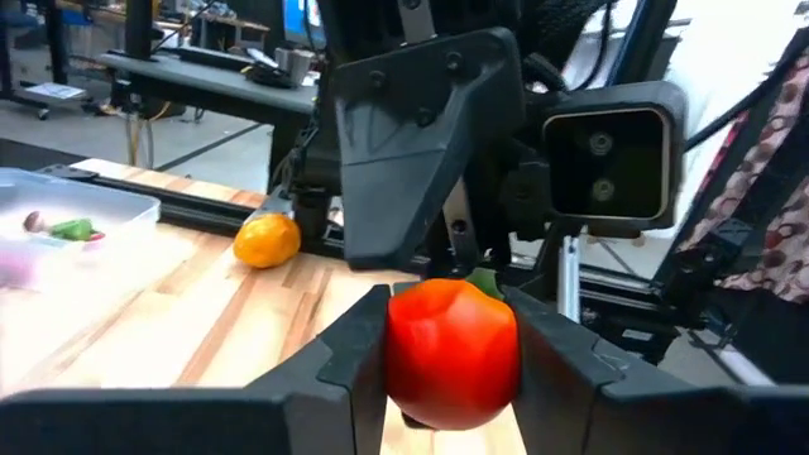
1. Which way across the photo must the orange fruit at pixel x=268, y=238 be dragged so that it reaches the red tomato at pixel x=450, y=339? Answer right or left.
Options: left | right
right
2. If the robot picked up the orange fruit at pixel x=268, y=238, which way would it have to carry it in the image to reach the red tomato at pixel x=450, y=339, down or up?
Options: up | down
down
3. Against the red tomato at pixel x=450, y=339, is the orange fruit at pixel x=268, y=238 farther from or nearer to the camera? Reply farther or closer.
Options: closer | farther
farther
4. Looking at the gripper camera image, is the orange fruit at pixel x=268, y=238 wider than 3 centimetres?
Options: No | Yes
Yes
